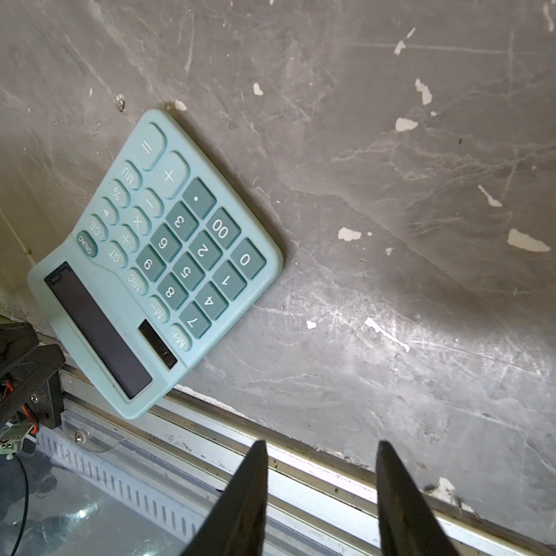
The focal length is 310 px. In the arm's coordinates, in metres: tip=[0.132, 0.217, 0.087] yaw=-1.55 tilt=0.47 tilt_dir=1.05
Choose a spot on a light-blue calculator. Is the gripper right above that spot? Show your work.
Light-blue calculator: at (166, 261)
Going straight down, the gripper lands at: (379, 344)
Offset right in the picture ≈ -0.126 m
Offset up in the picture ≈ 0.038 m
Picture right, in the arm's axes = (cos(yaw), sin(yaw)) = (cos(-1.55), sin(-1.55)) = (0.021, -1.000)
Picture up, in the arm's axes = (-sin(yaw), cos(yaw)) = (1.000, 0.021)
Move = offset right × picture right + offset up × picture up = -0.126 × (0.021, -1.000) + 0.038 × (1.000, 0.021) = (0.035, 0.127) m
Target = tip + move = (0.132, 0.217) + (0.035, 0.127) = (0.167, 0.344) m
Length of the move = √(0.035² + 0.127²) = 0.132 m
Lined up (within 0.02 m)? 0.132 ≥ 0.02, so no
